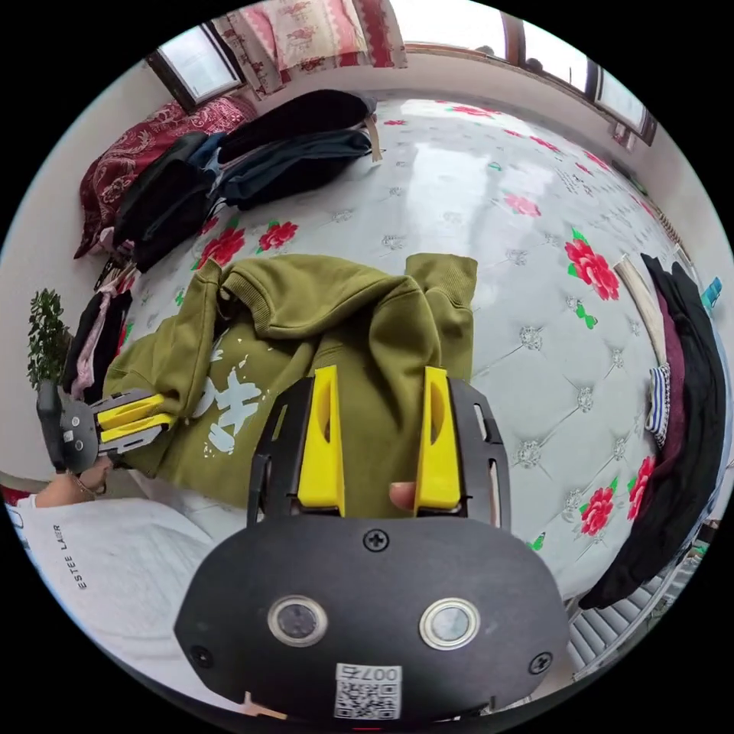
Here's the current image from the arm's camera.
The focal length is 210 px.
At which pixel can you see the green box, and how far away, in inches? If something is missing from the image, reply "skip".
skip
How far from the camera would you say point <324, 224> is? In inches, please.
Looks like 13.2 inches.
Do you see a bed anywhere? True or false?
true
